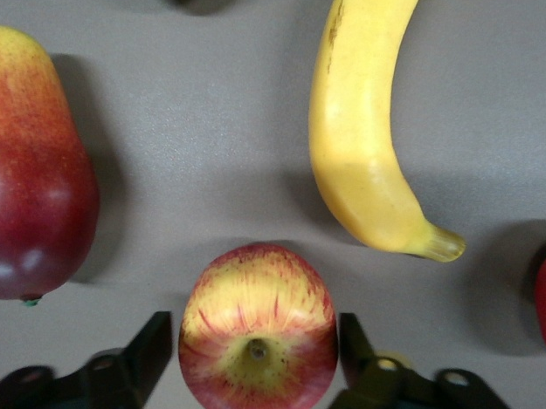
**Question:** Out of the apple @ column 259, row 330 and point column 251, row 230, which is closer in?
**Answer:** The apple @ column 259, row 330, by the look of it.

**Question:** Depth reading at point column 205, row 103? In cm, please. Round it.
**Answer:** Maybe 18cm.

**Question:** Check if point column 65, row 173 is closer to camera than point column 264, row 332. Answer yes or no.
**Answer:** No.

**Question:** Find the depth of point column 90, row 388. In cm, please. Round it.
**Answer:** That's 10cm.

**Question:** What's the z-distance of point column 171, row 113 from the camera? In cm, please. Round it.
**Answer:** Point column 171, row 113 sits about 18cm away.

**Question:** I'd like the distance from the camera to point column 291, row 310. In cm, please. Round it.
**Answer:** Somewhere near 12cm.

